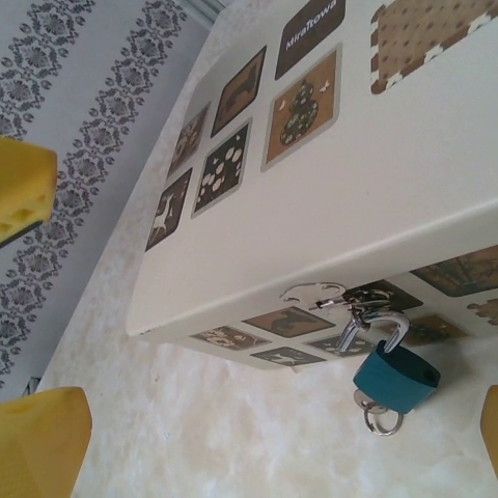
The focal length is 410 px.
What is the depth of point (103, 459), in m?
0.354
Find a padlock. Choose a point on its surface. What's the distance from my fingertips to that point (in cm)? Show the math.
Where the fingertips would meet: at (287, 407), depth ≈ 9.3 cm
Padlock: at (398, 379), depth ≈ 14.2 cm
Forward = object depth - fingertip depth = 14.2 - 9.3 = 4.9 cm
Right of the fingertips ≈ 3.9 cm
Down from the fingertips ≈ 0.9 cm
Total distance = √(forward² + right² + down²) = √(4.9² + 3.9² + 0.9²) = 6.3 cm
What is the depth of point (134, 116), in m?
0.719
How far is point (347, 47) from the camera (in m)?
0.135
